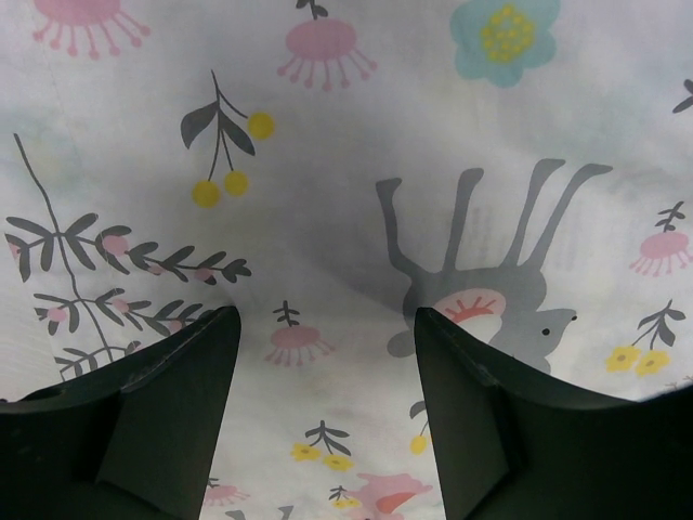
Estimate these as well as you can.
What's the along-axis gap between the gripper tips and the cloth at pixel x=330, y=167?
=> About 1.9 centimeters.
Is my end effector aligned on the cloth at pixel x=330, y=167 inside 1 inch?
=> Nope.
